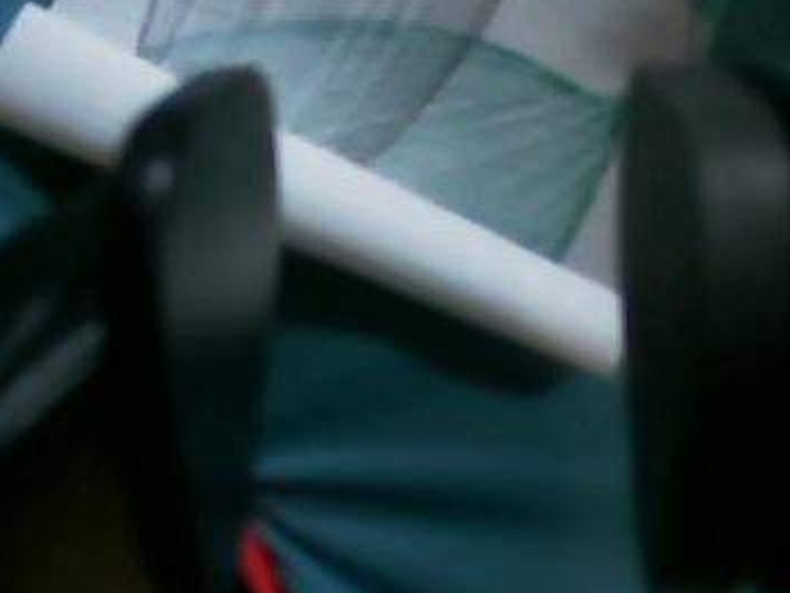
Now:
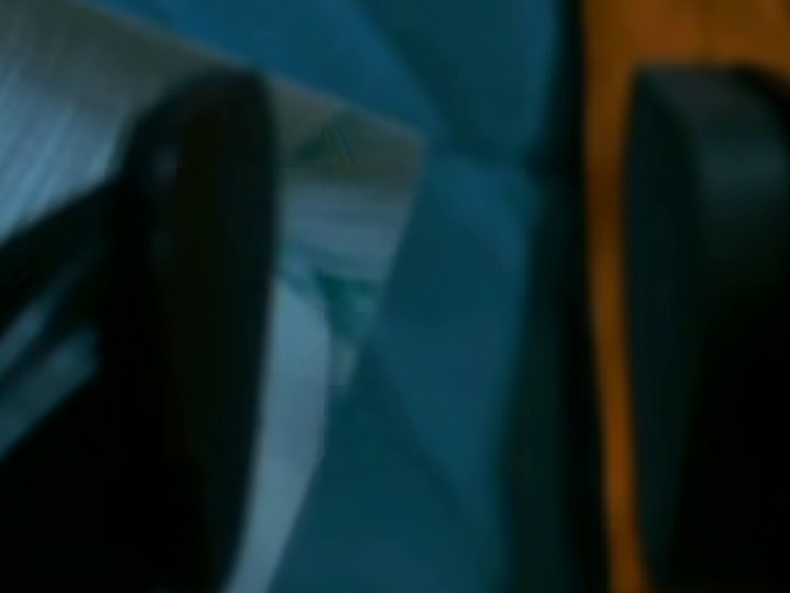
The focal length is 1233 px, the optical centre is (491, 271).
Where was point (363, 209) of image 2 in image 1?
out of view
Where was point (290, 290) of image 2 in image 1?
out of view
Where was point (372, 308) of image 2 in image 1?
out of view
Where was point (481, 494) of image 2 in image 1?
out of view
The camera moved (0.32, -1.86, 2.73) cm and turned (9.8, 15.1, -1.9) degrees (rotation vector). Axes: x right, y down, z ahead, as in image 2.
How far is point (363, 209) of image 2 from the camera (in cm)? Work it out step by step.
Same point in image 1: out of view, so can't triangulate
Estimated depth ≈ 21.0 cm
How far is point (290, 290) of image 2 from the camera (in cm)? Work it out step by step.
Same point in image 1: out of view, so can't triangulate
Estimated depth ≈ 20.6 cm
